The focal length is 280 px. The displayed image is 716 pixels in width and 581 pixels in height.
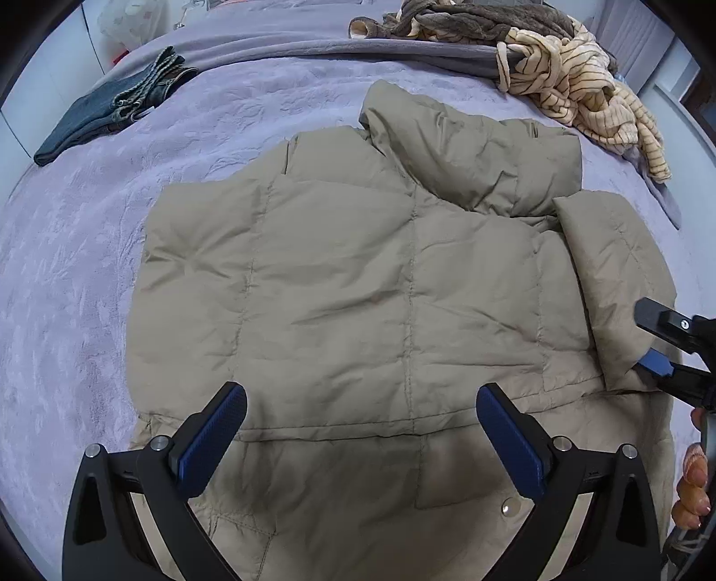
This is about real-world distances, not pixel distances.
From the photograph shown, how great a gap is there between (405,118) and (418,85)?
0.729 feet

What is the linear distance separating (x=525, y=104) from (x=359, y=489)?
617 millimetres

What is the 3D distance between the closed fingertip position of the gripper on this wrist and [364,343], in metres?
0.026

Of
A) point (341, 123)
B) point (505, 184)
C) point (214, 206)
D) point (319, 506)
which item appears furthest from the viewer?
point (341, 123)

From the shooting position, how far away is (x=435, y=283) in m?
0.164

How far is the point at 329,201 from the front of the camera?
0.169m

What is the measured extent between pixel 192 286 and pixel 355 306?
10.4cm

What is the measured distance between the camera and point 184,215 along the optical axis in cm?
15.8

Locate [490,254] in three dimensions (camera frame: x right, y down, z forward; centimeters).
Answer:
(9.0, -3.5, 17.4)

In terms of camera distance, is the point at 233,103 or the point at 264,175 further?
the point at 233,103

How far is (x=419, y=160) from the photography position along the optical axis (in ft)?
0.625

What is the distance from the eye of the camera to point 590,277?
163 mm

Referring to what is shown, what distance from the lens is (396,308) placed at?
15.5 centimetres

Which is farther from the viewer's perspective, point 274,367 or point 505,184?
point 505,184

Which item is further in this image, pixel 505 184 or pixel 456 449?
pixel 505 184

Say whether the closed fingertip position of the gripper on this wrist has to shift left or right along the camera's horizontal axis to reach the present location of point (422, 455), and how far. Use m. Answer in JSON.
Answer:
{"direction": "right", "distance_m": 0.037}

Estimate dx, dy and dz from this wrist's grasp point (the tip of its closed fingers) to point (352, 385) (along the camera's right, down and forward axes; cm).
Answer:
(-0.4, 0.9, 1.8)

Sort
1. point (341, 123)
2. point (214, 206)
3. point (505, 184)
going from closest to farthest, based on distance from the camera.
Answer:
point (214, 206)
point (505, 184)
point (341, 123)

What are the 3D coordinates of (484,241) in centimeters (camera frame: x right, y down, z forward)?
(8.8, -4.5, 17.9)

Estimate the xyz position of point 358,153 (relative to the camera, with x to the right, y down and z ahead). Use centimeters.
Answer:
(-0.1, -11.6, 19.0)

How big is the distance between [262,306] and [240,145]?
19.5 cm

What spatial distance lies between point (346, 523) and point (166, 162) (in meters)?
0.354

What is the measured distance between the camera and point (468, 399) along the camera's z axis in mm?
144

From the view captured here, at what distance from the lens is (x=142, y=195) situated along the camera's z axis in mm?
193

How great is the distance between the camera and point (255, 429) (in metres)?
0.137

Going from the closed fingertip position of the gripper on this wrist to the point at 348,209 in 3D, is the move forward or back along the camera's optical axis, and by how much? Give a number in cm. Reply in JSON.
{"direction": "forward", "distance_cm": 3.9}

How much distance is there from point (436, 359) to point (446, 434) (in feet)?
0.157
